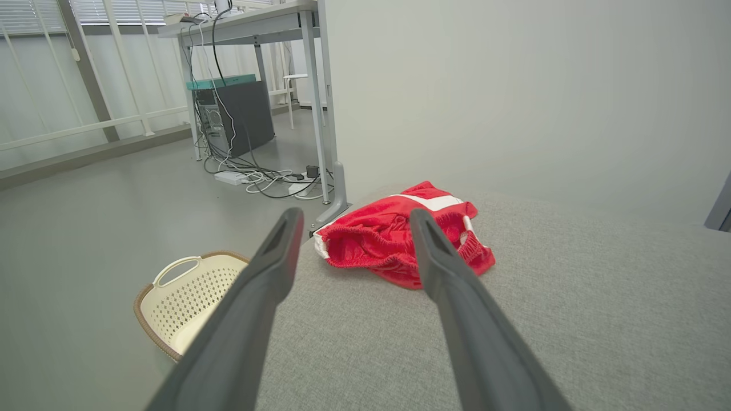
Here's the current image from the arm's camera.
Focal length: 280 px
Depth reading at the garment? 0.300 meters.
